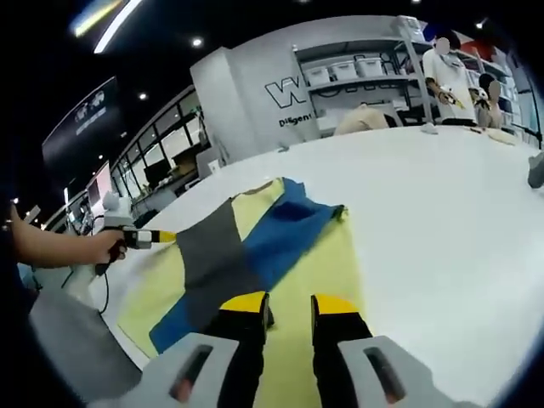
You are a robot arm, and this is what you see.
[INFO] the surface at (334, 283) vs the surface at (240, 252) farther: The surface at (240, 252).
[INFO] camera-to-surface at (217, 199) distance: 46.0 centimetres.
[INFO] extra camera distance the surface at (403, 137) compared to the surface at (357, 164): 9.2 centimetres.
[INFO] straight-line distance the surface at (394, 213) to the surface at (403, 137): 45.0 centimetres.
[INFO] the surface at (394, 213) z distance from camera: 19.7 centimetres.
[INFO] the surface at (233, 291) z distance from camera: 17.6 centimetres.
